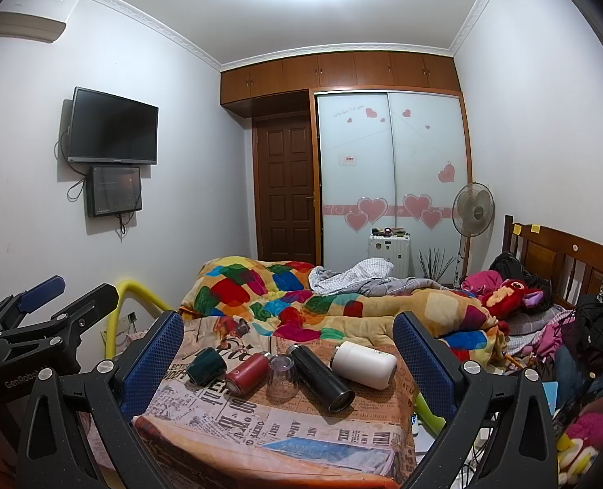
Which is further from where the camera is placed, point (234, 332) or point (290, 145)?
point (290, 145)

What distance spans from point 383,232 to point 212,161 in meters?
1.77

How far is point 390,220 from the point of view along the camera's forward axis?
7.333ft

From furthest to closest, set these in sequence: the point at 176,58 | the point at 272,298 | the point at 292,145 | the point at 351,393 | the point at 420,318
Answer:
the point at 292,145 → the point at 176,58 → the point at 272,298 → the point at 420,318 → the point at 351,393

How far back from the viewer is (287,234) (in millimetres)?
3133

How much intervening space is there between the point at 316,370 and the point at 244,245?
2.76m

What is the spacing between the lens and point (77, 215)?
944mm

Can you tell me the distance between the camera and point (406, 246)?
1905 mm

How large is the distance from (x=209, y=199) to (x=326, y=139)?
1.28 metres

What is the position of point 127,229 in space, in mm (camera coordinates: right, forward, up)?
(-1119, 1328, 97)

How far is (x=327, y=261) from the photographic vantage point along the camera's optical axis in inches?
96.77

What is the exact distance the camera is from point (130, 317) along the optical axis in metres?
1.33

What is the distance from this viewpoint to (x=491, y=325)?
699mm

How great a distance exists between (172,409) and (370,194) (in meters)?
2.22

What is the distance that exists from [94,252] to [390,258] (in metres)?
2.11

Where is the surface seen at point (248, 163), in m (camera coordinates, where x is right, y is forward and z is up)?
(-0.676, 3.069, 1.047)

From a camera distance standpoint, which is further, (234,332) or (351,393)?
(234,332)

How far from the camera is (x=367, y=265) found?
1293mm

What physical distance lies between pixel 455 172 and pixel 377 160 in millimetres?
796

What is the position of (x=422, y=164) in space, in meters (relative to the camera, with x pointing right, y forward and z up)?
(1.135, 2.056, 0.735)

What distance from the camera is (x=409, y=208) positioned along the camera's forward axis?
85.21 inches

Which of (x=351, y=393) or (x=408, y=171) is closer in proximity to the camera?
(x=351, y=393)

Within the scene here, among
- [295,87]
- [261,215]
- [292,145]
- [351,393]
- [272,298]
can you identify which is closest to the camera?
[351,393]
